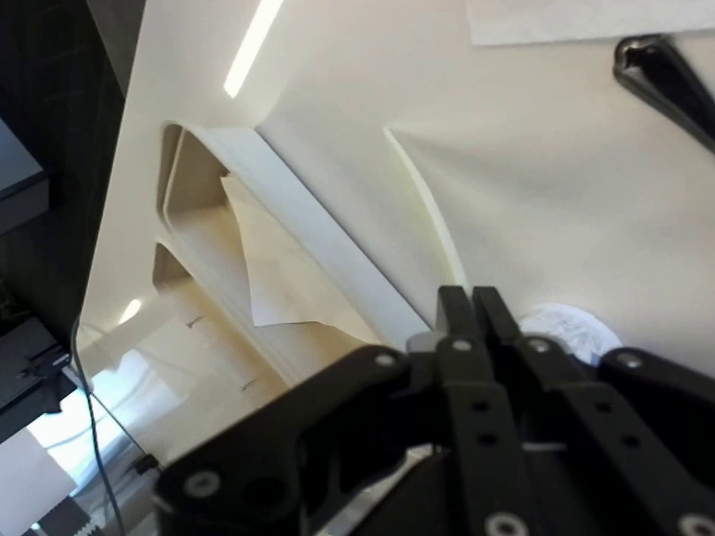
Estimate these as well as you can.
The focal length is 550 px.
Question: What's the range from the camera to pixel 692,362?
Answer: ~23.6 centimetres

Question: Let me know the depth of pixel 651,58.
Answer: ~17.7 centimetres

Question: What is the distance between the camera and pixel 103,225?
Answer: ~64.7 centimetres

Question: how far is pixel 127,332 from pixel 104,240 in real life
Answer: ~26.3 centimetres

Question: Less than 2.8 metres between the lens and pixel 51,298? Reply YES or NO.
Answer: NO

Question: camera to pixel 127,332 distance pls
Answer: ~89.3 centimetres

